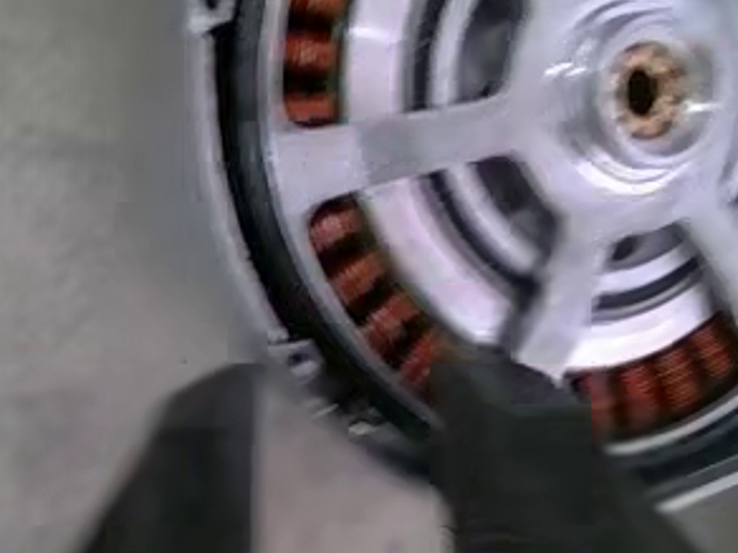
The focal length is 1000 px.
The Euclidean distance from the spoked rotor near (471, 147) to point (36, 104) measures 49 millimetres.
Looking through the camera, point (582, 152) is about 119 millimetres away.
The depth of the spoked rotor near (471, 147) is 115 millimetres.
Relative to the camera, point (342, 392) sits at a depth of 114 millimetres.
